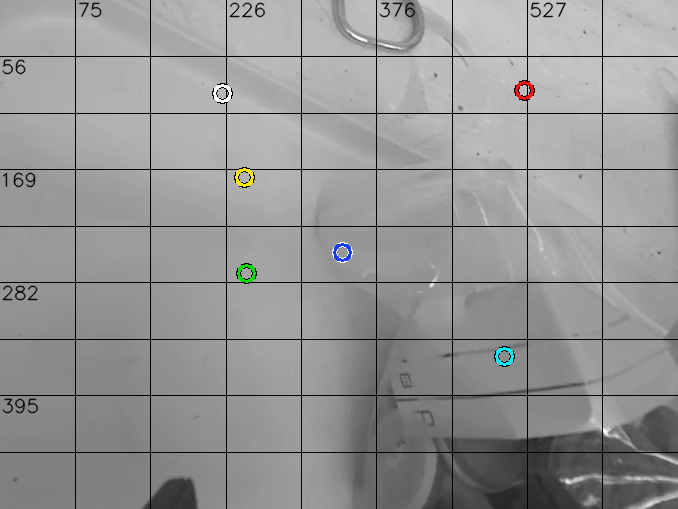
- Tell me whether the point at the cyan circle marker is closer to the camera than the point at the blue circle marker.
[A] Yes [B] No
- [A]
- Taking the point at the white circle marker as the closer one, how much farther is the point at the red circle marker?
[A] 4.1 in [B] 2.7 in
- [B]
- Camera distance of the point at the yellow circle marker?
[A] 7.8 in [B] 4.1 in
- [A]
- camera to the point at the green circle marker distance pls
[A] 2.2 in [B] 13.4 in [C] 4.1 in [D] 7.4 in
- [D]
